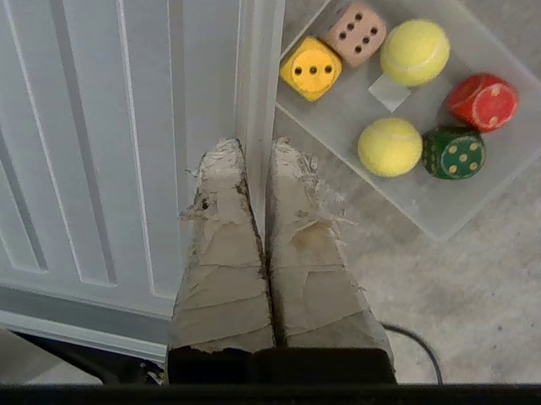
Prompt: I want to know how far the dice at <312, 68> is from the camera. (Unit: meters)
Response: That's 0.409m.

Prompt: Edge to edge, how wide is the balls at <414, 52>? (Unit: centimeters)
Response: About 6.1cm across.

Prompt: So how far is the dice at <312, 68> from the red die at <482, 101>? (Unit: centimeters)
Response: The distance is about 17.4cm.

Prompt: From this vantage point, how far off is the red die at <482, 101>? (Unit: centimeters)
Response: Estimated at 40.7cm.

